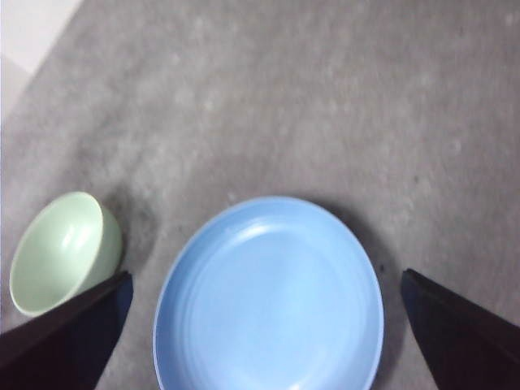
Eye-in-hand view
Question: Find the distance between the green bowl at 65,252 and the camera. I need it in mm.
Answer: About 467 millimetres.

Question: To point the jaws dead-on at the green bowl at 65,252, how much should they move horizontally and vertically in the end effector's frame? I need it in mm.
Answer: It's 255 millimetres left and 166 millimetres down.

